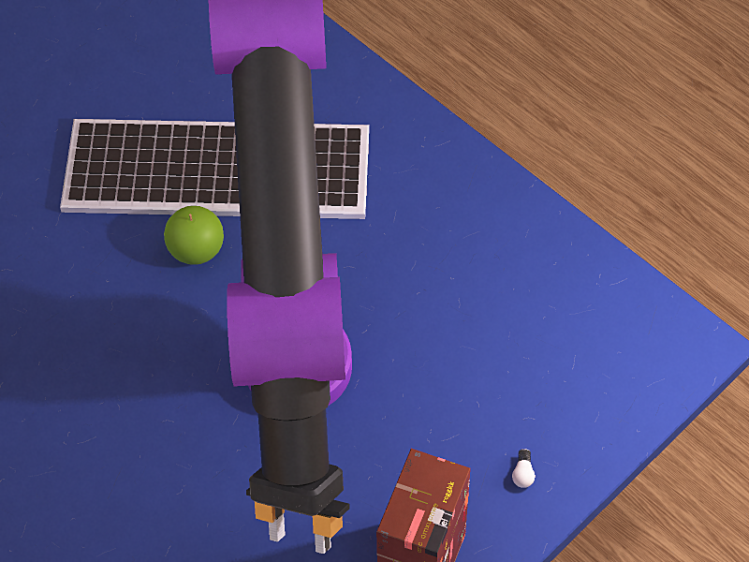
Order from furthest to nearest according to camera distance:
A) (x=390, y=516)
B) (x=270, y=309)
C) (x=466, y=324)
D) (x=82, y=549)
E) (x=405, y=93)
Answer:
(x=405, y=93) → (x=466, y=324) → (x=82, y=549) → (x=390, y=516) → (x=270, y=309)

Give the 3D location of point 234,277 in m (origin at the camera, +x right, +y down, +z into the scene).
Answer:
(-0.161, -0.004, 2.058)

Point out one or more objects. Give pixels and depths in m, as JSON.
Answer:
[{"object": "bulb", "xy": [523, 469], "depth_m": 1.898}]

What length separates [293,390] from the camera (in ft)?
5.144

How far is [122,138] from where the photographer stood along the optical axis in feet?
7.035

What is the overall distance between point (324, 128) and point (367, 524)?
0.511m

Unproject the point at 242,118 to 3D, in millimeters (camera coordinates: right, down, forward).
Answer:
(-116, -142, 1569)

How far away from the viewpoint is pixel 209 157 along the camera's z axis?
212.7 centimetres

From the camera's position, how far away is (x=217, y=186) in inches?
82.87

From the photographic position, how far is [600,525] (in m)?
2.692

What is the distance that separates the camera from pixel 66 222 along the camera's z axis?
2.101m

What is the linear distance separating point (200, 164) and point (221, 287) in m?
0.166

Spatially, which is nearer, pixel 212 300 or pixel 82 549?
pixel 82 549

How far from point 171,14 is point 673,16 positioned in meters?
1.245

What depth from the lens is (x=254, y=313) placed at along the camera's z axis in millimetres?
1541

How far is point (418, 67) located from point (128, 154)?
1.117 meters

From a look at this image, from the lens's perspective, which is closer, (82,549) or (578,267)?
(82,549)

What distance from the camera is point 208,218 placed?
6.665 ft
